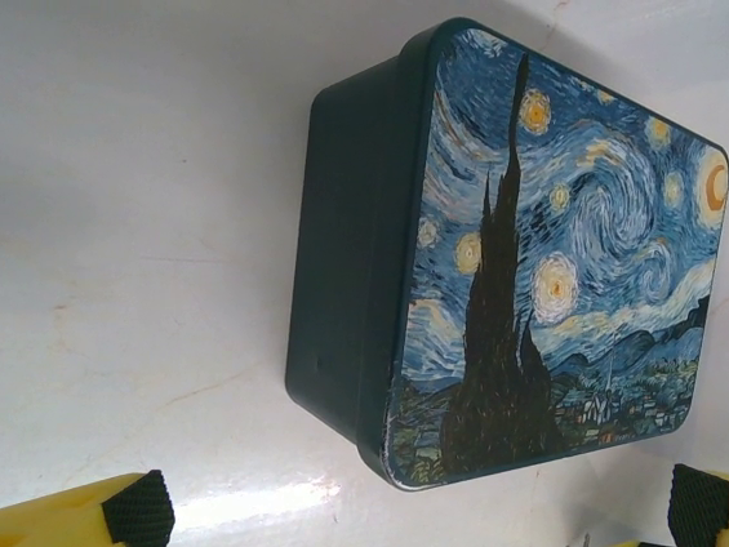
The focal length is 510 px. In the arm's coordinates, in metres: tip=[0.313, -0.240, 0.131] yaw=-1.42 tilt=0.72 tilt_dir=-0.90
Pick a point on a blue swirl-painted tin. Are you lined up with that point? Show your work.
Blue swirl-painted tin: pixel (561, 245)
Going straight down, the gripper lands at: (230, 372)
Offset right in the image: about 0.086 m
Offset up in the image: about 0.044 m
Image right, in the arm's axes = (cos(yaw), sin(yaw)) = (cos(-1.42), sin(-1.42)) = (0.150, -0.989)
Image up, in the arm's axes = (-sin(yaw), cos(yaw)) = (0.989, 0.150)
Move = offset right * image right + offset up * image up = 0.086 * (0.150, -0.989) + 0.044 * (0.989, 0.150) = (0.056, -0.078) m
Goal = tip + move = (0.313, -0.240) + (0.056, -0.078) = (0.369, -0.318) m
Distance to move = sqrt(0.056^2 + (-0.078)^2) = 0.096 m
Lined up (within 0.02 m)? 0.096 >= 0.02, so no
